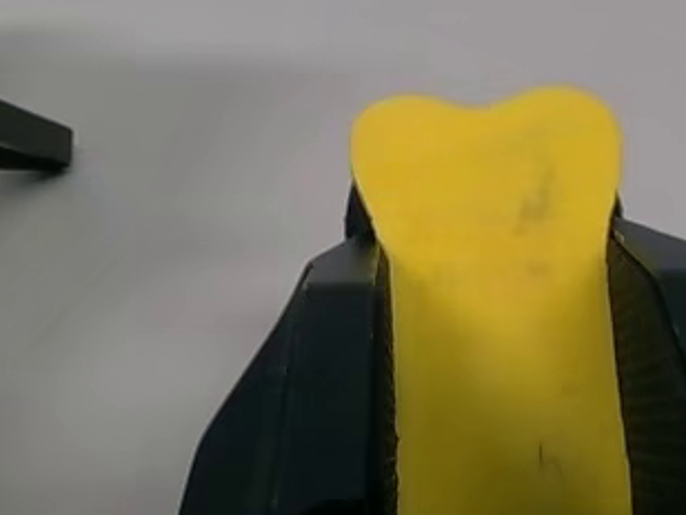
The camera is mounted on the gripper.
<question>How far off is the spot at pixel x=56, y=127 from whoever took this picture? Roughly is fine.</question>
<answer>8 inches.</answer>
<question>How far off is the spot at pixel x=56, y=127 from the spot at pixel x=460, y=245? Roughly is fine.</question>
<answer>5 inches.</answer>
<question>Can you measure the spot at pixel x=280, y=336 to the spot at pixel x=378, y=234? Roughly is fine.</question>
<answer>1 inch.</answer>
<question>Let me know the depth of the spot at pixel x=458, y=458. Roughly is fine.</question>
<answer>3 inches.</answer>
<question>From the camera's point of view, which is nearer: the spot at pixel x=280, y=336 or the spot at pixel x=378, y=234?</question>
<answer>The spot at pixel x=280, y=336.</answer>
<question>Work out how far the spot at pixel x=611, y=229 is from the camera's viewpoint. Roughly is fine.</question>
<answer>4 inches.</answer>
